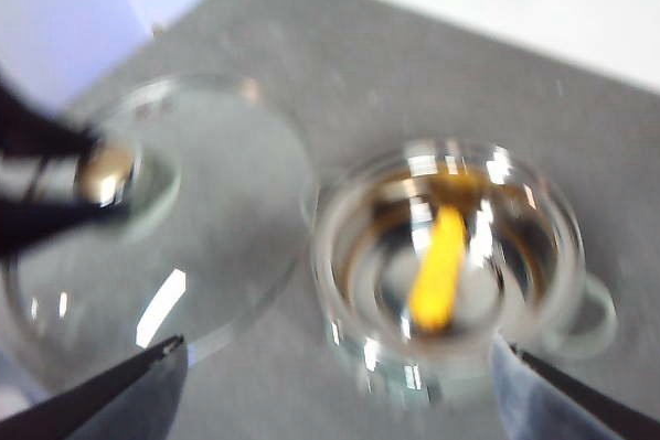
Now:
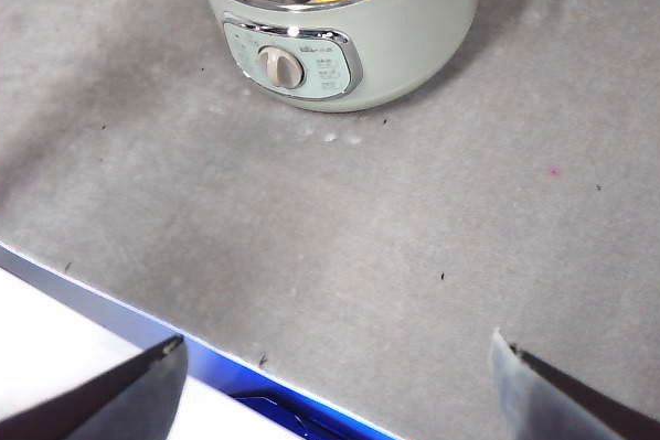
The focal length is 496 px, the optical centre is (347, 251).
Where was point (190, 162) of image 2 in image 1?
[265, 402]
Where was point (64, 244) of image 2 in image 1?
out of view
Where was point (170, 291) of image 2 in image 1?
out of view
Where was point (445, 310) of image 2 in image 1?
out of view
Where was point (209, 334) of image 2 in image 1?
out of view
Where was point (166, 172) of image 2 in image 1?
[241, 406]
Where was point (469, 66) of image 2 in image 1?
hidden
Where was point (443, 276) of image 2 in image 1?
out of view
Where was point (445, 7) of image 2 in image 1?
hidden
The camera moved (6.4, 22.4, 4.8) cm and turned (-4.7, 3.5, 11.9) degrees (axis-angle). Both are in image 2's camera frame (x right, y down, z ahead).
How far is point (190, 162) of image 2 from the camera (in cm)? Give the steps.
Match in image 1: (265, 402)
Lens distortion: small
With the camera's turn undone = (265, 402) rotated by (4.7, -3.5, -11.9) degrees = (264, 377)
Parallax in y = 377 − 162 = 215 px
Pixels from centre = 377 − 251 = 126 px
Depth = (focal length × move down − pixels from centre × move ahead) ÷ parallax = (496 × 22.4 − 126 × 4.8) ÷ 215 = (11110.4 − 604.8) ÷ 215 = 10505.6 ÷ 215 = 48.9 cm
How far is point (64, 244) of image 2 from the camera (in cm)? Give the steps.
Match in image 1: out of view, so can't triangulate
Depth by eye ≈ 47.7 cm
